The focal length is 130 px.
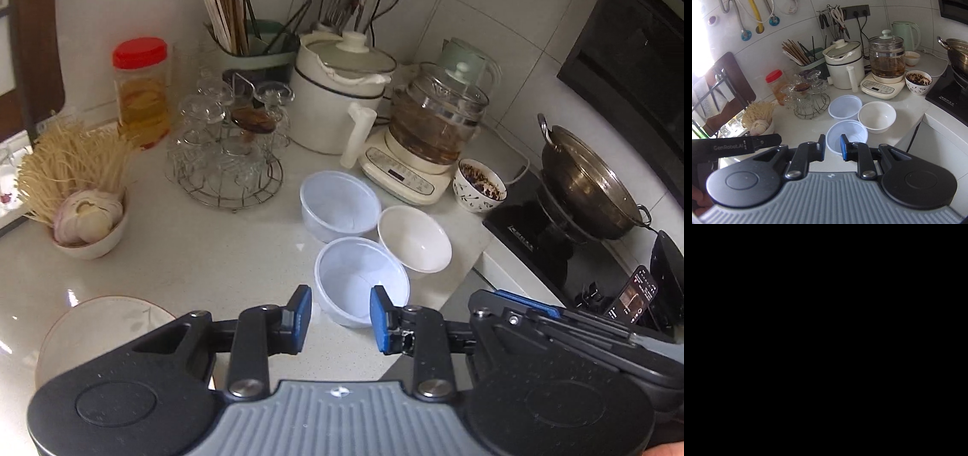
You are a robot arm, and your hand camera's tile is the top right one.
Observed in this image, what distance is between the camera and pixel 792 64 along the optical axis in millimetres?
651

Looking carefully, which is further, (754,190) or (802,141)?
(802,141)

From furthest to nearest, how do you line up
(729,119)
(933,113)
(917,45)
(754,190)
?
(917,45) > (729,119) > (933,113) > (754,190)

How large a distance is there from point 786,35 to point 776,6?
0.590 feet

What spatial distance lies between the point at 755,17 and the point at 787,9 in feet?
0.568

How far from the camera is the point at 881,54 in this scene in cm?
42.6

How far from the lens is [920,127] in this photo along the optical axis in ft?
1.374

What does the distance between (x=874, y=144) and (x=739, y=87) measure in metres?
0.623

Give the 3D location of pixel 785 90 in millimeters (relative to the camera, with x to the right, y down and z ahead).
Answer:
(-176, -58, 460)

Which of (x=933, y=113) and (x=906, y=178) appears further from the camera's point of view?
(x=933, y=113)

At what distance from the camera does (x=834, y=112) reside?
452 mm

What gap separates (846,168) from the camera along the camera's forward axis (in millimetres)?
318

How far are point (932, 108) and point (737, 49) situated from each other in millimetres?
902

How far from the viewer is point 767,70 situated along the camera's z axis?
597 mm

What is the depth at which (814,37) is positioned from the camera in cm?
64.0

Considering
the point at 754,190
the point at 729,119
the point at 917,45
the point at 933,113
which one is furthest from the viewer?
the point at 917,45

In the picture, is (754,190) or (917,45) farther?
(917,45)

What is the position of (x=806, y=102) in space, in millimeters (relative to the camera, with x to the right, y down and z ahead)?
(-92, -11, 459)

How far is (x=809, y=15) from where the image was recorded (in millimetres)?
561

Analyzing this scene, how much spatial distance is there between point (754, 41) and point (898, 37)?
0.661 metres

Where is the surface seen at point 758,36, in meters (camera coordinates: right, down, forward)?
(-0.364, -0.345, 0.486)

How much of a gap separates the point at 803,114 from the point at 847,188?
1.642 ft

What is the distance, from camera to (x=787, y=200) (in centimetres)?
3.7
